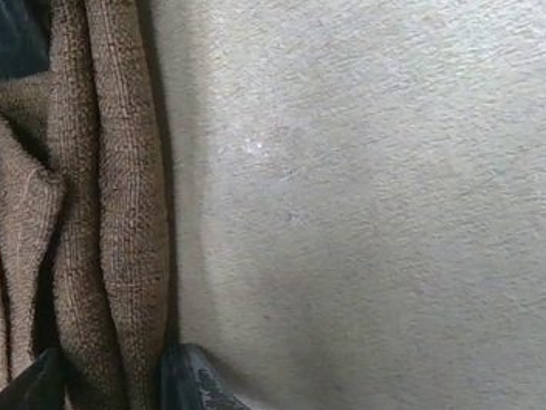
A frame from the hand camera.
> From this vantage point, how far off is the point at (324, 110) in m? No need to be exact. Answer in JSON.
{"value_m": 0.12}
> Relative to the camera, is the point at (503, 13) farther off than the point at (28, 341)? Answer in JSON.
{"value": false}
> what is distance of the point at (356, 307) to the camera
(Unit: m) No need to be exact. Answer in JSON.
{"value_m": 0.13}
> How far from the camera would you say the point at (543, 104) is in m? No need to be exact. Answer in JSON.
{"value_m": 0.11}
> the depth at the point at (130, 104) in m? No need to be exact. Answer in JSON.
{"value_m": 0.12}
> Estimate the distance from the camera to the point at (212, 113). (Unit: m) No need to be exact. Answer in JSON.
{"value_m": 0.13}
